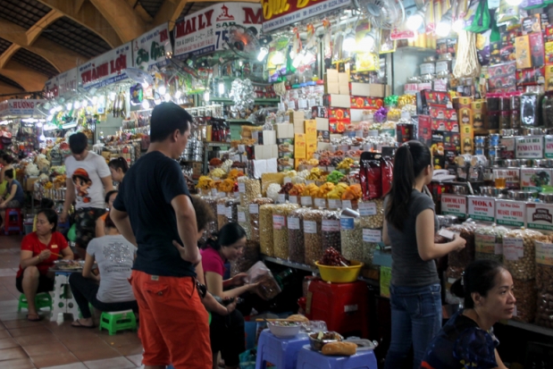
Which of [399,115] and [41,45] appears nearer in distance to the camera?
[399,115]

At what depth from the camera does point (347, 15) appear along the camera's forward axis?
6274 mm

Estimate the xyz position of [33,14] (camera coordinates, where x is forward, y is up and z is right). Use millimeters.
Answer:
(19040, 5516, -7899)

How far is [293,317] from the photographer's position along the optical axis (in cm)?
346

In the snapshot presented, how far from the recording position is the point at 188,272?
2672 millimetres

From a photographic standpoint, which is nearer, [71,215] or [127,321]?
[127,321]

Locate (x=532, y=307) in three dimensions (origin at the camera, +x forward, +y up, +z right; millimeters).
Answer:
(3107, -627, 1303)

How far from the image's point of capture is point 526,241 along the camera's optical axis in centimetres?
313

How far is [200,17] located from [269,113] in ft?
6.06

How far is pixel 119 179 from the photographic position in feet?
21.9

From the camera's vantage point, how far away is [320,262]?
401 centimetres

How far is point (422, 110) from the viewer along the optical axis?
17.3 feet

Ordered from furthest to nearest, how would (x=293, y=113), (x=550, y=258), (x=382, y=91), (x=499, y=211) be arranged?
(x=382, y=91) → (x=293, y=113) → (x=499, y=211) → (x=550, y=258)

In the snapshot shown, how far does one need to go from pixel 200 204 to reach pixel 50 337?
243 cm

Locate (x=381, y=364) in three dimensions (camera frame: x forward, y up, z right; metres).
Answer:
(3.81, -1.13, 0.66)

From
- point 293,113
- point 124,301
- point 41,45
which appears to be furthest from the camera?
point 41,45

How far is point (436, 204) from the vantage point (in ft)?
13.4

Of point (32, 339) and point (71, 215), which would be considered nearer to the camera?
point (32, 339)

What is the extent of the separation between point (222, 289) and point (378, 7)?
2940 mm

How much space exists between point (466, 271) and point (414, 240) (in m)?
0.66

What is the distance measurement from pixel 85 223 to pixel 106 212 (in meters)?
0.26

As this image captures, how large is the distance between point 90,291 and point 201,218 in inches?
84.0

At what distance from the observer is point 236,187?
6105 mm
